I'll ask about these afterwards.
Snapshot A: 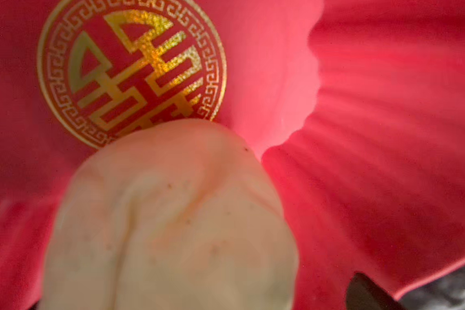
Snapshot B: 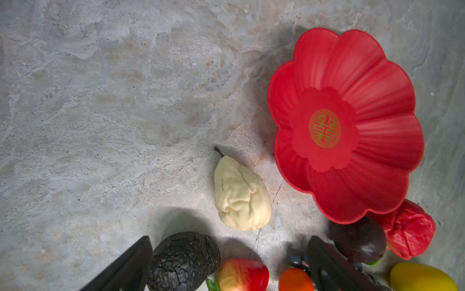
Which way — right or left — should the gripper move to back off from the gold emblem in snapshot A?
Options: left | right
right

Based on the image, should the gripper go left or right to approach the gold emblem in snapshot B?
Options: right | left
right

